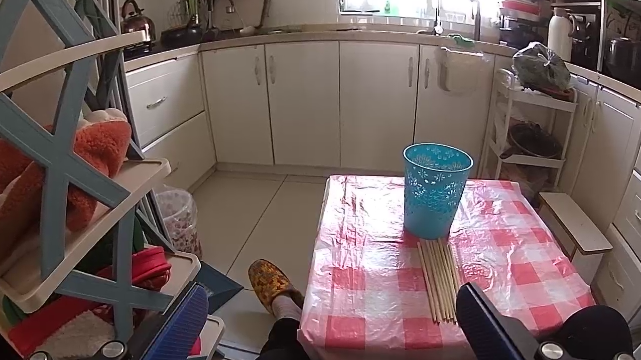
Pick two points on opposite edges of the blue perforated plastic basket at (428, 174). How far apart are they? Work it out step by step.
True size ~ 11.1 cm
Opposite edges: (404, 191), (463, 191)
Size in the image = 463 - 404 = 59 px
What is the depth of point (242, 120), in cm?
159.0
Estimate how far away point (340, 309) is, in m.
0.444
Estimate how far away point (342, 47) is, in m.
1.315
